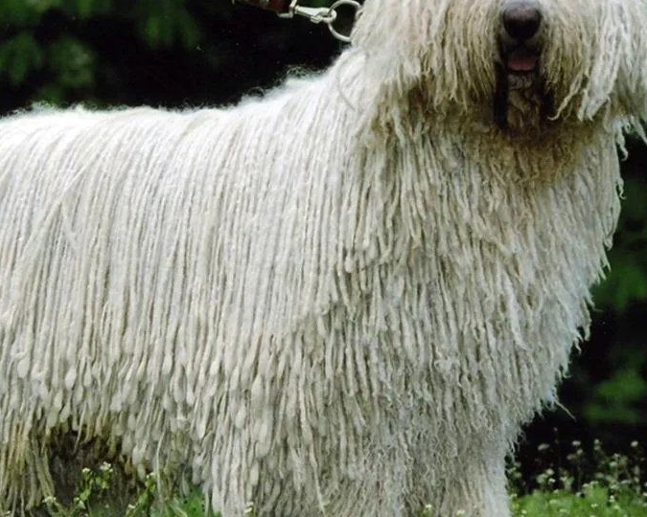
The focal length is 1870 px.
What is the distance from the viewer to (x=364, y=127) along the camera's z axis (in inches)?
201

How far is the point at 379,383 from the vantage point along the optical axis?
202 inches

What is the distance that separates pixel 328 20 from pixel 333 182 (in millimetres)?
736

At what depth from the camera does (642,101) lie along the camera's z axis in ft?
16.7

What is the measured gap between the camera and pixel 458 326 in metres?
5.14

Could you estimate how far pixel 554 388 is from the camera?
18.0ft

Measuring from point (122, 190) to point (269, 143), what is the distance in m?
0.45

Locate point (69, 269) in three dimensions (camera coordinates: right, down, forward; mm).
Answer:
(-729, 32, 5358)

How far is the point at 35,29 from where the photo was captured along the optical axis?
29.4ft

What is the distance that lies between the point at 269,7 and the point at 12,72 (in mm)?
3328

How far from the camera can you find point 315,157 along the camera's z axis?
524cm

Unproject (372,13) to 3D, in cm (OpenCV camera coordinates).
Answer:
(13, -67, 514)

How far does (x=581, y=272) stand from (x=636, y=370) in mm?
3708

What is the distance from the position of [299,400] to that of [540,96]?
1.05 meters

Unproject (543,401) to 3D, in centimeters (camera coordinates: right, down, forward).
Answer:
(67, 44, 574)

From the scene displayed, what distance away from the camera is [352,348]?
5.12 metres

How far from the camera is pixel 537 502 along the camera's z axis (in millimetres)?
7042

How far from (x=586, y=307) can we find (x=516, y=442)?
0.52m
